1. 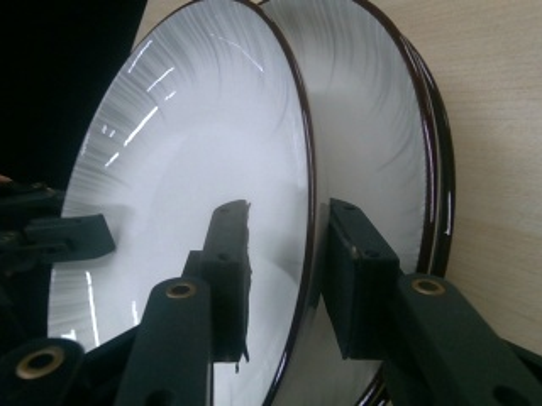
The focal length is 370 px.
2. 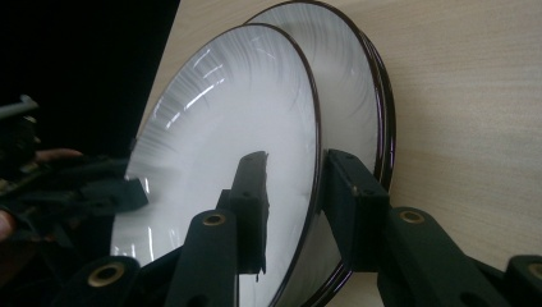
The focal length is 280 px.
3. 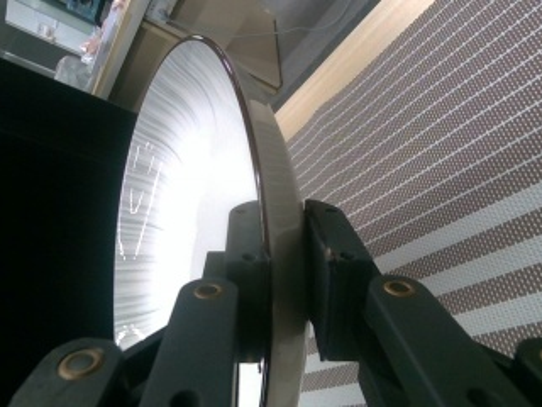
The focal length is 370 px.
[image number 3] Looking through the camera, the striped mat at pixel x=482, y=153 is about 7.9 inches away.
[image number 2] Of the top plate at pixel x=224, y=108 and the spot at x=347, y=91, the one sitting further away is the top plate at pixel x=224, y=108.
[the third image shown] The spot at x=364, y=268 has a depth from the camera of 3.0 inches.
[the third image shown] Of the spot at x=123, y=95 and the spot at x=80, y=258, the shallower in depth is the spot at x=80, y=258.
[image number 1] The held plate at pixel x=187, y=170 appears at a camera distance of 7.4 inches.
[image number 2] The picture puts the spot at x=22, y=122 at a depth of 8.9 inches.
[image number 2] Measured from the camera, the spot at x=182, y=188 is 8.3 inches away.
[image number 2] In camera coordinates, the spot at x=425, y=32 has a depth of 5.4 inches.
